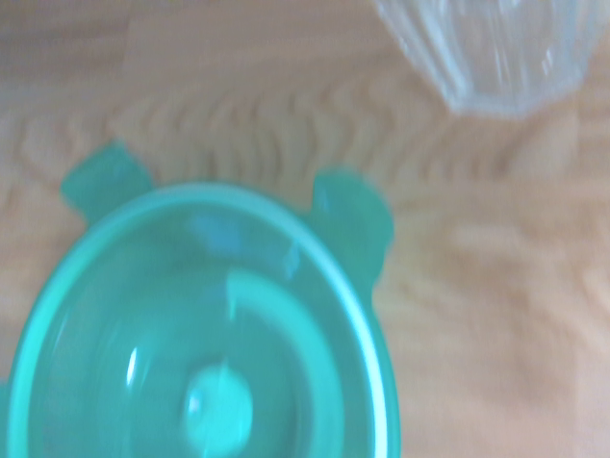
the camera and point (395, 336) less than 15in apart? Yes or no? Yes.
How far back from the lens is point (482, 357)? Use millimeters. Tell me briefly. Point (482, 357) has a depth from the camera of 198mm.
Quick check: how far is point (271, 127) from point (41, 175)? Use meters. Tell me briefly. Measured in 3D, the distance from point (271, 127) to point (41, 175) is 0.119m.
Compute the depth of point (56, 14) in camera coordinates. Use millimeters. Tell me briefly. Seen from the camera, point (56, 14) lies at a depth of 292mm.
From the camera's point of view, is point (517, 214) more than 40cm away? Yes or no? No.
